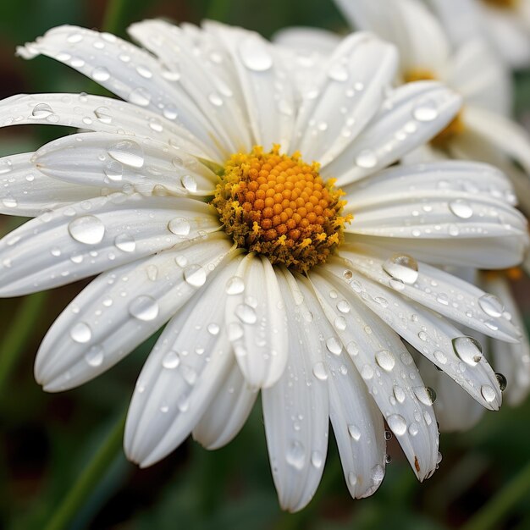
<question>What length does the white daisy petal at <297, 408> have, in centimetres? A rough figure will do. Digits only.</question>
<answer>2</answer>
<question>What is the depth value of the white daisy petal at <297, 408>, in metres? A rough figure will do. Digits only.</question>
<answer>0.10</answer>
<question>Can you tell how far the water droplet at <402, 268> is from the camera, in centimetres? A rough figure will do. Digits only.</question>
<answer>12</answer>
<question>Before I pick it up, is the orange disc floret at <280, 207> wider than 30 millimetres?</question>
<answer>no</answer>
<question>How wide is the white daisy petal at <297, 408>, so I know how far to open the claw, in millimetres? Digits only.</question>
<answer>6</answer>
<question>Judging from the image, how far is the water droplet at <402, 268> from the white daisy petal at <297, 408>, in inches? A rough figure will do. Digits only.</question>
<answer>1</answer>
